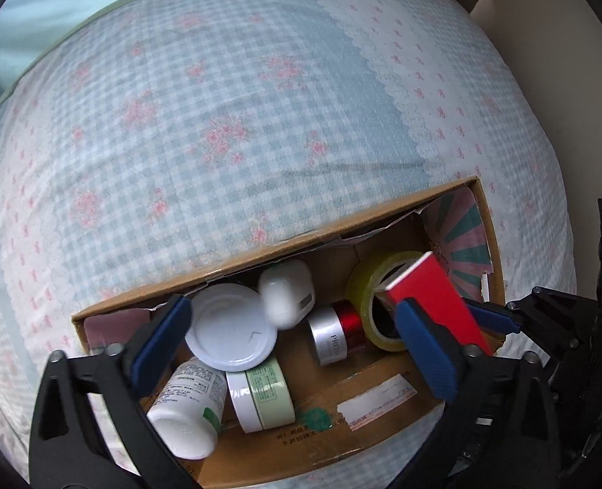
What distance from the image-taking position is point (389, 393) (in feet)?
0.58

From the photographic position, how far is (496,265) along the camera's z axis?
0.16m

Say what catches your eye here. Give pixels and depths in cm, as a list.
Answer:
- yellow tape roll [366, 288]: 19.0 cm
- checked floral quilt [234, 124]: 20.9 cm
- white bottle [186, 411]: 10.8 cm
- open cardboard box [335, 235]: 13.3 cm
- white earbud case [287, 300]: 16.4 cm
- silver-and-red jar [330, 336]: 17.8 cm

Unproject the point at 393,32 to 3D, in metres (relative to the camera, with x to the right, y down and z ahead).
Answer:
(0.144, -0.315, 0.245)

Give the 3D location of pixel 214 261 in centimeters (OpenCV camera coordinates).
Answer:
(-7.6, 1.6, 20.6)

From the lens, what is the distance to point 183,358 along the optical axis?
0.19m

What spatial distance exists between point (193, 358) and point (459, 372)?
7.92 inches

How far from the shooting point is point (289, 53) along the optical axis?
218mm

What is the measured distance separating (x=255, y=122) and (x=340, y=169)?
94 millimetres

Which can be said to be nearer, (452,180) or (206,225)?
(206,225)

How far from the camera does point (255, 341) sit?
0.534 ft

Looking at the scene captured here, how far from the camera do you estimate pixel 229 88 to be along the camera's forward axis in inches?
8.15

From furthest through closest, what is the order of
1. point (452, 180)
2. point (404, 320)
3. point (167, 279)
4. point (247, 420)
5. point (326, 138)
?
point (452, 180) > point (326, 138) > point (167, 279) > point (247, 420) > point (404, 320)

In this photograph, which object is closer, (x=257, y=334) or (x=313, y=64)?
(x=257, y=334)

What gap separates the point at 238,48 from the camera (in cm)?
20.8

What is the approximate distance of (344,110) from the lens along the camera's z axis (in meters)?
0.23

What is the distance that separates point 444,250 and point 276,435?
0.24 meters

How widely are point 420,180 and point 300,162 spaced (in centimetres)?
13.8
